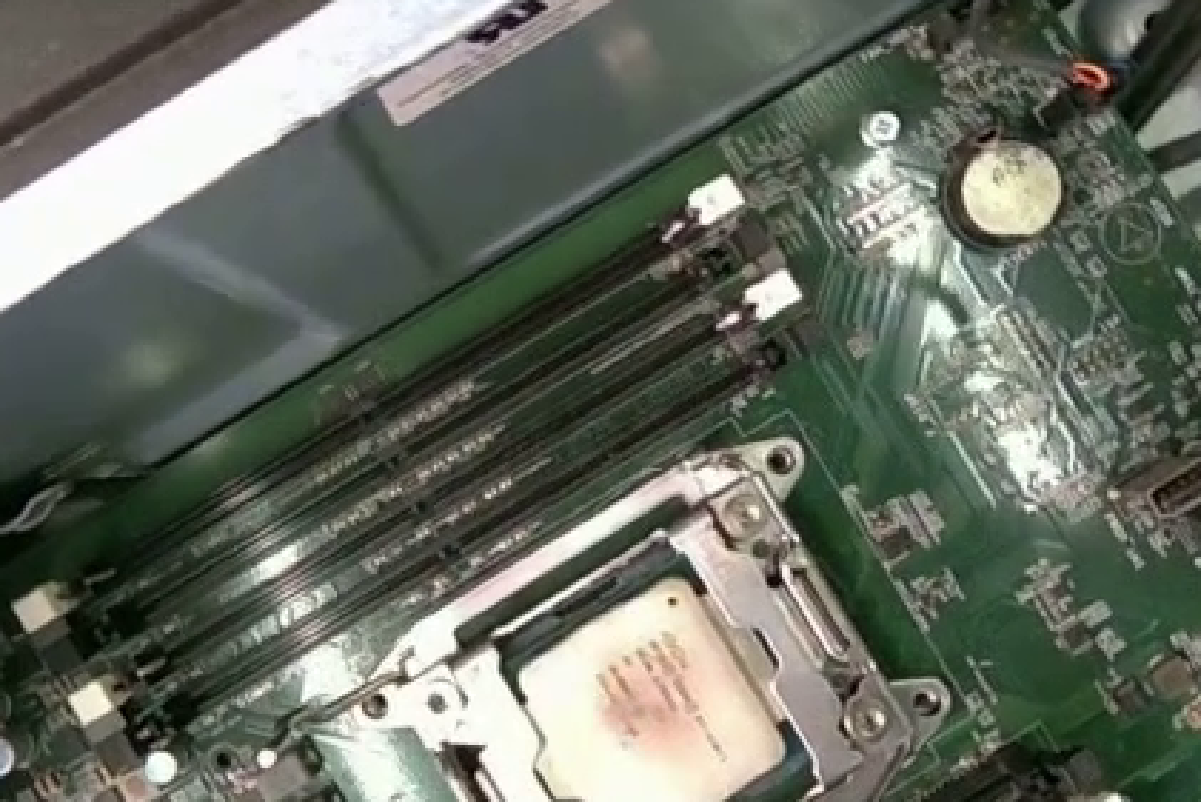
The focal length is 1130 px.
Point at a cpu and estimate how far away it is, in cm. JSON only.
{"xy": [646, 700], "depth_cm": 21.6}
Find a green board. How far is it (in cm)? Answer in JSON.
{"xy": [1008, 412], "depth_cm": 22.6}
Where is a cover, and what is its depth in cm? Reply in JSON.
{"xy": [780, 575], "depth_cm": 21.8}
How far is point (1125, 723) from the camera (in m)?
0.223
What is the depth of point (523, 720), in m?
0.217
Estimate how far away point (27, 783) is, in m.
0.225
